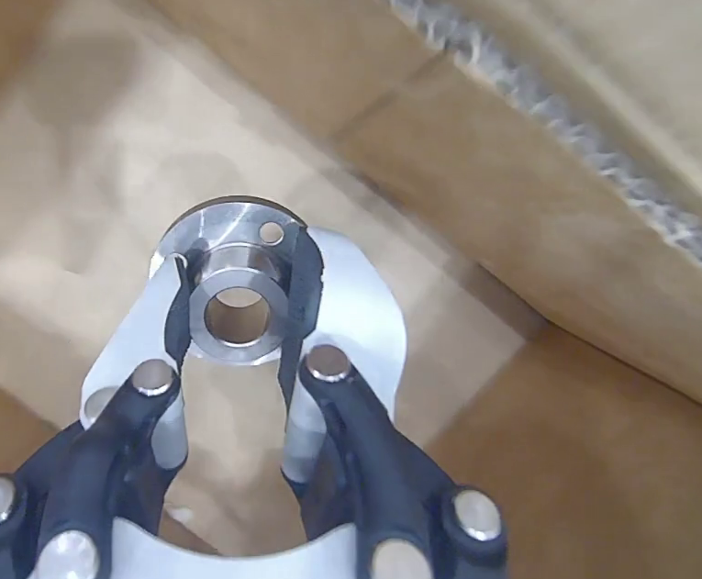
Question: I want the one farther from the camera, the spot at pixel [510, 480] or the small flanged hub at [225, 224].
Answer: The spot at pixel [510, 480]

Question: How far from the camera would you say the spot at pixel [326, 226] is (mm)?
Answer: About 222 millimetres

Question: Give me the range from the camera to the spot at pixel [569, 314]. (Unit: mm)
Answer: About 189 millimetres

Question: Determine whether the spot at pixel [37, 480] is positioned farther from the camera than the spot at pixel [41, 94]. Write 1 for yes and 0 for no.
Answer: 0

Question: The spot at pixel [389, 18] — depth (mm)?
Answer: About 68 millimetres

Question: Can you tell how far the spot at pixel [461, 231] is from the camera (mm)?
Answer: About 187 millimetres

